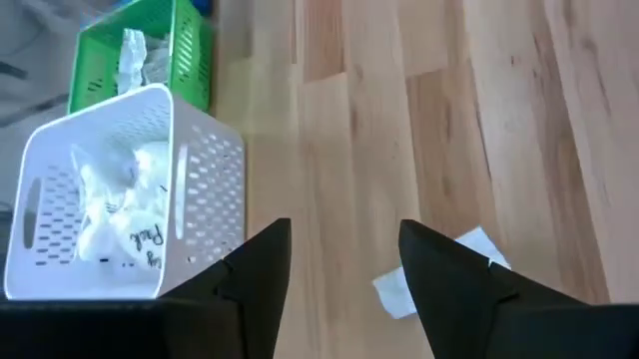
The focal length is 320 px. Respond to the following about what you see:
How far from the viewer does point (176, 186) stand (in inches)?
7.84

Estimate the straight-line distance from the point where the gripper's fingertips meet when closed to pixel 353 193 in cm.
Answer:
12.3

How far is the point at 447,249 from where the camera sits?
8.0 centimetres

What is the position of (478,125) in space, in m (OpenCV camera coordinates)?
(0.098, -0.036, 0.201)

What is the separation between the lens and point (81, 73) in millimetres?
332

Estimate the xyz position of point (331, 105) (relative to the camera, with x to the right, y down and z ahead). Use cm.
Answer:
(0.8, -6.0, 25.2)

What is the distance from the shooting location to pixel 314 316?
0.750 feet

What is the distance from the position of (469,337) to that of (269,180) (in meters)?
0.22

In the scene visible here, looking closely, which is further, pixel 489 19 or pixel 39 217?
pixel 39 217

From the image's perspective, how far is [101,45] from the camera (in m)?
0.35

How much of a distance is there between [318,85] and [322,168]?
70mm

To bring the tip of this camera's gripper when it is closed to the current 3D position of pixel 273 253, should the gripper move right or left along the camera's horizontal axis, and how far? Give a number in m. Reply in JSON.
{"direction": "left", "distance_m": 0.022}

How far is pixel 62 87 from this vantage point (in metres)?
2.30

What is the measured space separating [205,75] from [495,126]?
254 mm

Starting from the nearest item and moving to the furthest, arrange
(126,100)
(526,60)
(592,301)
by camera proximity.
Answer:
1. (592,301)
2. (526,60)
3. (126,100)

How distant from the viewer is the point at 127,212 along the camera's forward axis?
0.25 metres

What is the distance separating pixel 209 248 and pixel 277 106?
0.13m

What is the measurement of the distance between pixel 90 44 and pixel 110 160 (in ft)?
0.49

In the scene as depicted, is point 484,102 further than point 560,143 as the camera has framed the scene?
Yes

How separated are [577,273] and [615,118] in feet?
0.28

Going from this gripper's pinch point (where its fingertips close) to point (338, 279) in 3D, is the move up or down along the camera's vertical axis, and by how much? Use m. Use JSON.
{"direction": "down", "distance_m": 0.049}

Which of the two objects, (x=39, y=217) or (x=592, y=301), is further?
(x=39, y=217)

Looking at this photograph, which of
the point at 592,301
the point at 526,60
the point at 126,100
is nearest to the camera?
the point at 592,301

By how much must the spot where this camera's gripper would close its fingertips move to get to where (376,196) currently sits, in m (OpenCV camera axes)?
(0.028, -0.009, 0.114)

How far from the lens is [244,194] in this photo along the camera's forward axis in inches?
10.66

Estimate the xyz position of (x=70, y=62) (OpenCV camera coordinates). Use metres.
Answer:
(-1.809, -0.865, 2.303)

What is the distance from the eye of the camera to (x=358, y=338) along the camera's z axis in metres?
0.21
